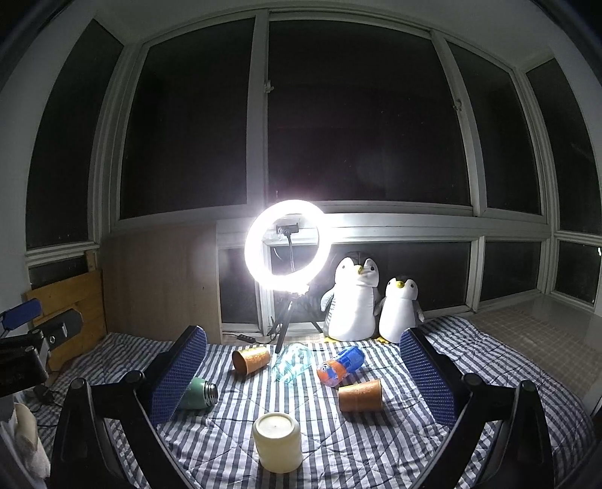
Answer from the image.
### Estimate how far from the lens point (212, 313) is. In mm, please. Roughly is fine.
712

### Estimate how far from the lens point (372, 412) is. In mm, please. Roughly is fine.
393

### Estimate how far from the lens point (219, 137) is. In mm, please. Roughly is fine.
731

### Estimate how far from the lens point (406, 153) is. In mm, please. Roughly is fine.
780

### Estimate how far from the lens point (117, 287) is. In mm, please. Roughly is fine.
712

